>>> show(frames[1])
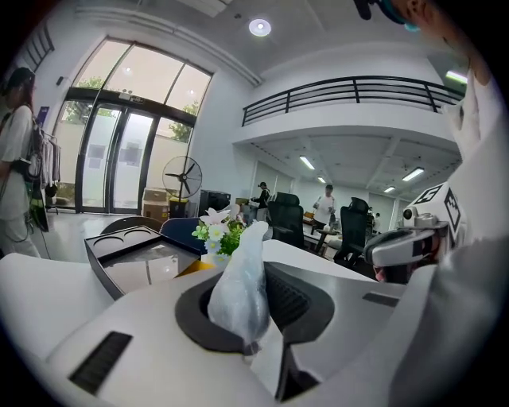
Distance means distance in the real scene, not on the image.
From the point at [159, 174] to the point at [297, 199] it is 305 centimeters.
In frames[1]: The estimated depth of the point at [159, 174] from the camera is 246 centimeters.
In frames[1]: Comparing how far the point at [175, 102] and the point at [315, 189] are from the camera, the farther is the point at [315, 189].
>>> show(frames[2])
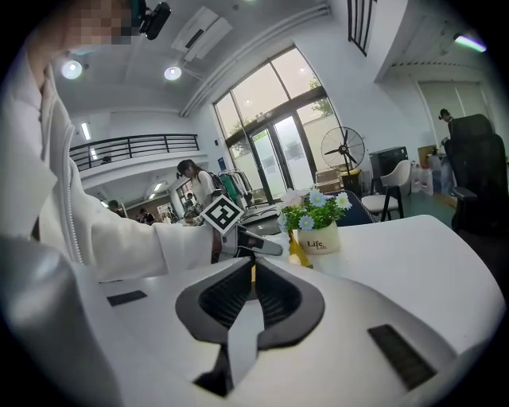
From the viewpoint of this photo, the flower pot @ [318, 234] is 28 centimeters away.
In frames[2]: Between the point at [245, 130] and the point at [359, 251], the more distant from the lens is the point at [245, 130].
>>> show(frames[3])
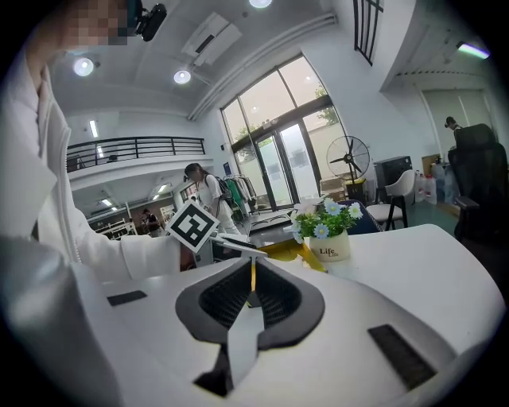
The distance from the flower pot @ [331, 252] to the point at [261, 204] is 386 centimeters.
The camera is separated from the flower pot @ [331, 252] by 28 centimeters.
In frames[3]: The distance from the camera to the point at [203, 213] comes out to 19 centimeters.
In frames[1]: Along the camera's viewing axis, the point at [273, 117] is 239 centimeters out.
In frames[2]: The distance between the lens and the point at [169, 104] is 339 centimeters.
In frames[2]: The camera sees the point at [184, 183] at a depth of 598 centimeters.
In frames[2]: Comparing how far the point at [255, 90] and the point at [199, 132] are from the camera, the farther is the point at [199, 132].
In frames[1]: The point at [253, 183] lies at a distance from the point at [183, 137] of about 265 centimeters.
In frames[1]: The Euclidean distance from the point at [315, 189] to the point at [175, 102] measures 617 centimeters.
